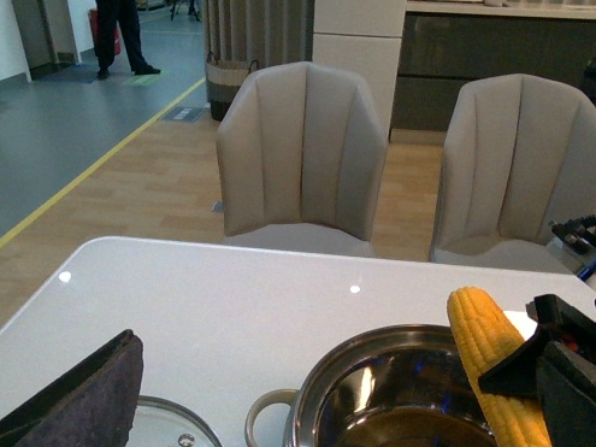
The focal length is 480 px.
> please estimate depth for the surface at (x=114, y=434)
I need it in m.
~0.086 metres
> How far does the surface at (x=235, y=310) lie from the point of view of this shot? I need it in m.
~0.683 metres
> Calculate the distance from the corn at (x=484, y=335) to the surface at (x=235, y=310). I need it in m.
~0.420 metres
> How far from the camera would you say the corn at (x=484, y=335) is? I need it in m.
~0.327 metres
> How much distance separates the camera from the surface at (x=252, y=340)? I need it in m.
~0.625 metres
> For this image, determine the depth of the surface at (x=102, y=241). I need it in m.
~0.844 metres
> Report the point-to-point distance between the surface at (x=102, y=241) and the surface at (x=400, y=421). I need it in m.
~0.622 metres
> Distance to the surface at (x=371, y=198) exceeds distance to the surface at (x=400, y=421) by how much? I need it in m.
~0.932 metres
